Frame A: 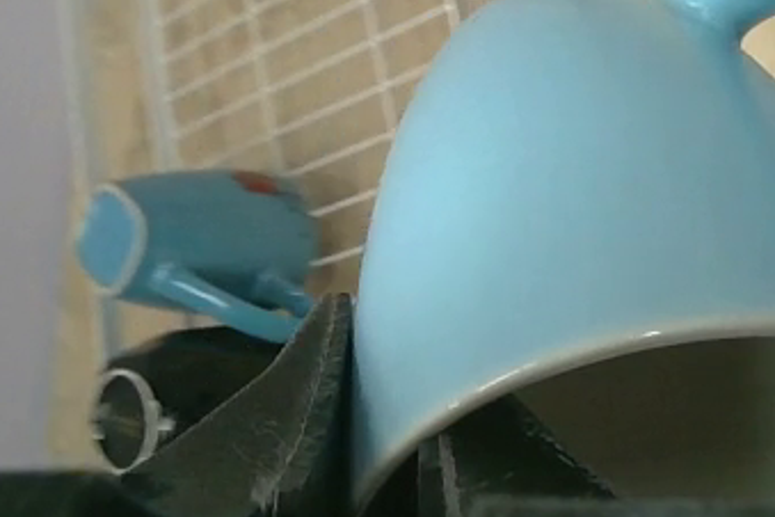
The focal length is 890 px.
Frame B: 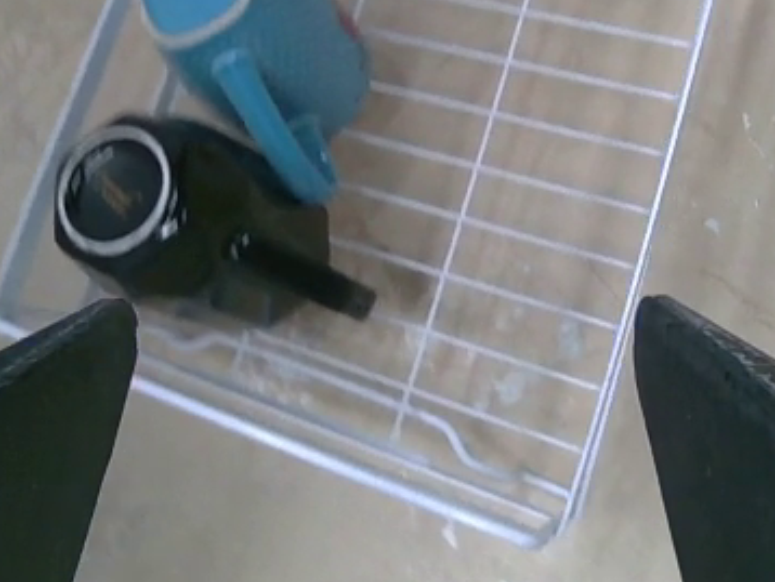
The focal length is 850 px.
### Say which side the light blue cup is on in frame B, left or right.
Left.

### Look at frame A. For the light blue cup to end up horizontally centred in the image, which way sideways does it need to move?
Left.

